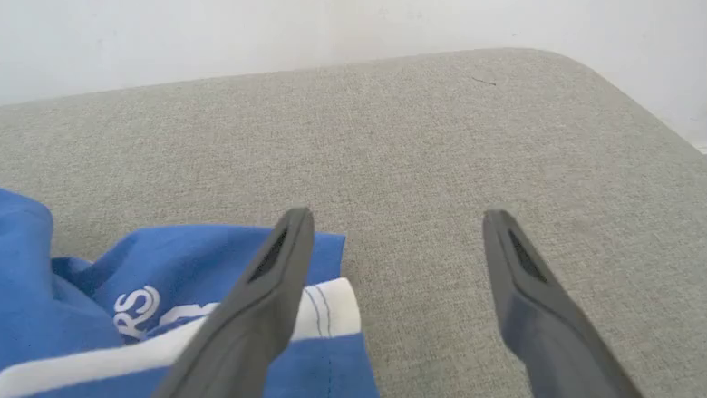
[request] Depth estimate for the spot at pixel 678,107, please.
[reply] Seen from the camera, the spot at pixel 678,107 lies at a depth of 60.6 cm.
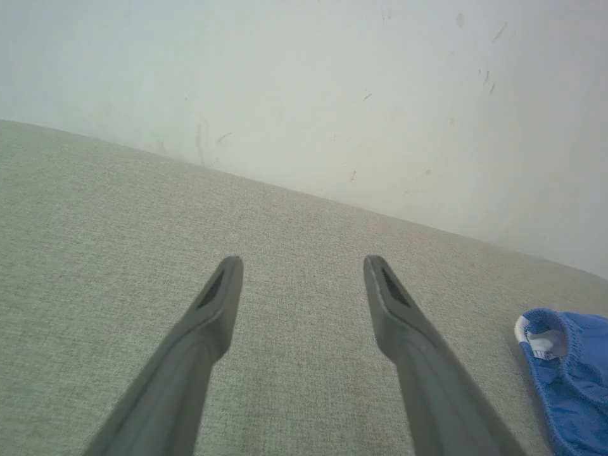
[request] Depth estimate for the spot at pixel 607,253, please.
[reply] Seen from the camera, the spot at pixel 607,253 lies at a depth of 65.4 cm.
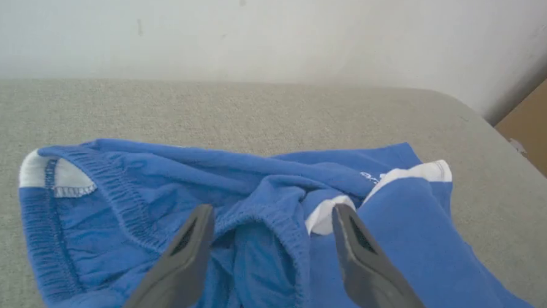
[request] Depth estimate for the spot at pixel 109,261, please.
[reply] Seen from the camera, the spot at pixel 109,261 lies at a depth of 15.4 cm.
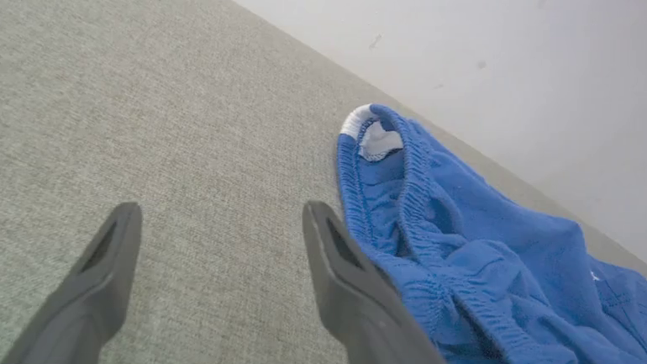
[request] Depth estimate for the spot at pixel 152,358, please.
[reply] Seen from the camera, the spot at pixel 152,358 lies at a depth of 12.5 cm.
